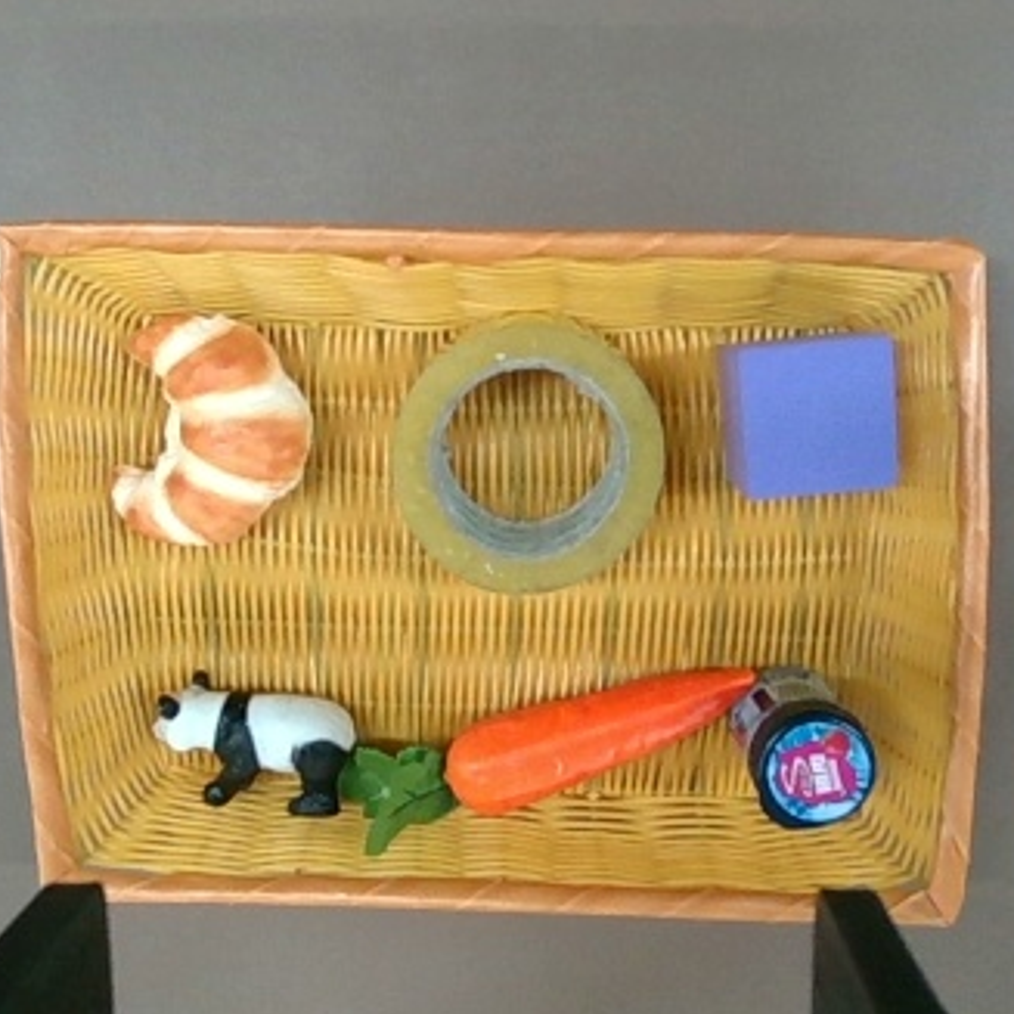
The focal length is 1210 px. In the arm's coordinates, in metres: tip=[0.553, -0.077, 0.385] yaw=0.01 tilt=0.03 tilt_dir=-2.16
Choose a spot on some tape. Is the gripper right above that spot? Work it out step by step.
Tape: pixel (482, 547)
Spot straight below the gripper: (526, 567)
Gap right in the picture ≈ -0.018 m
Gap up in the picture ≈ 0.008 m
Picture right, in the arm's axes = (cos(yaw), sin(yaw)) = (cos(0.01), sin(0.01)) = (1.000, 0.010)
Picture up, in the arm's axes = (-sin(yaw), cos(yaw)) = (-0.010, 1.000)
Move = gap right · picture right + gap up · picture up = -0.018 · (1.000, 0.010) + 0.008 · (-0.010, 1.000) = (-0.018, 0.008) m
New position = tip + move = (0.553, -0.077) + (-0.018, 0.008) = (0.535, -0.069) m
Length of the move = √((-0.018)² + 0.008²) = 0.01970 m
Lined up (within 0.02 m)? 0.01970 < 0.02, so yes
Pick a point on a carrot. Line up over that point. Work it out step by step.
Carrot: pixel (510, 758)
Spot straight below the gripper: (526, 567)
Gap right in the picture ≈ -0.009 m
Gap up in the picture ≈ -0.086 m
Picture right, in the arm's axes = (cos(yaw), sin(yaw)) = (cos(0.01), sin(0.01)) = (1.000, 0.010)
Picture up, in the arm's axes = (-sin(yaw), cos(yaw)) = (-0.010, 1.000)
Move = gap right · picture right + gap up · picture up = -0.009 · (1.000, 0.010) + (-0.086) · (-0.010, 1.000) = (-0.008, -0.086) m
New position = tip + move = (0.553, -0.077) + (-0.008, -0.086) = (0.545, -0.163) m
Length of the move = √((-0.008)² + (-0.086)²) = 0.086 m
Lined up before the move (within 0.02 m)? 0.086 ≥ 0.02, so no
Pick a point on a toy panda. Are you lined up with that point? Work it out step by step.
Toy panda: pixel (283, 733)
Spot straight below the gripper: (526, 567)
Gap right in the picture ≈ -0.110 m
Gap up in the picture ≈ -0.077 m
Picture right, in the arm's axes = (cos(yaw), sin(yaw)) = (cos(0.01), sin(0.01)) = (1.000, 0.010)
Picture up, in the arm's axes = (-sin(yaw), cos(yaw)) = (-0.010, 1.000)
Move = gap right · picture right + gap up · picture up = -0.110 · (1.000, 0.010) + (-0.077) · (-0.010, 1.000) = (-0.109, -0.078) m
New position = tip + move = (0.553, -0.077) + (-0.109, -0.078) = (0.444, -0.155) m
Length of the move = √((-0.109)² + (-0.078)²) = 0.134 m
Lined up (within 0.02 m)? 0.134 ≥ 0.02, so no
